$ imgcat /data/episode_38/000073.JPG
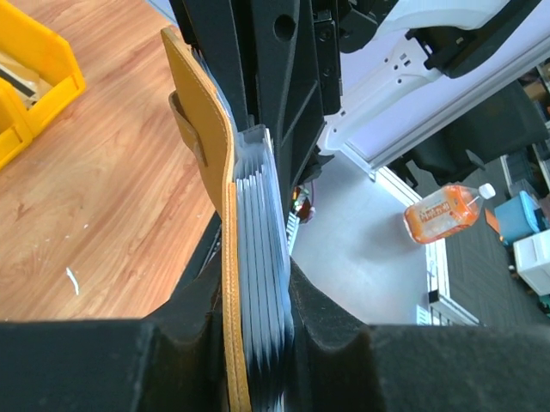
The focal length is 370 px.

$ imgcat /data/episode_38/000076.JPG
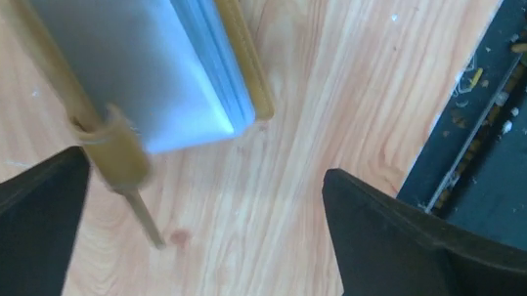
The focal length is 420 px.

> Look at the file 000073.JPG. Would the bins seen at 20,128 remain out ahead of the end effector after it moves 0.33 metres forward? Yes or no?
No.
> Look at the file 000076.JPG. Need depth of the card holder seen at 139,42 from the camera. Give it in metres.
0.143 metres.
